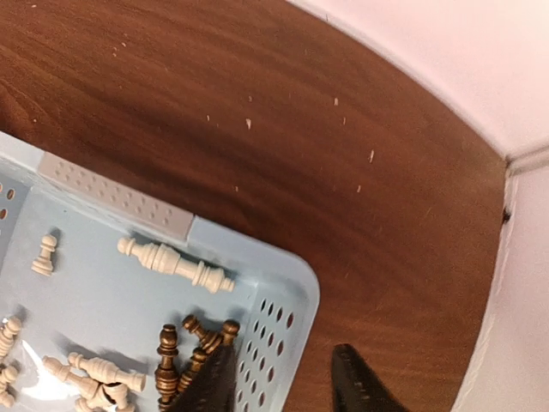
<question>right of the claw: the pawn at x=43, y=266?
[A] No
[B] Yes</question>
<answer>[A]</answer>
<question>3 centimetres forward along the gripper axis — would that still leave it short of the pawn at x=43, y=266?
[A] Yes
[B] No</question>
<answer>[A]</answer>
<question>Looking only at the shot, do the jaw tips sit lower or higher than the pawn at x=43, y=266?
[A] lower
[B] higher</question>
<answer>[A]</answer>
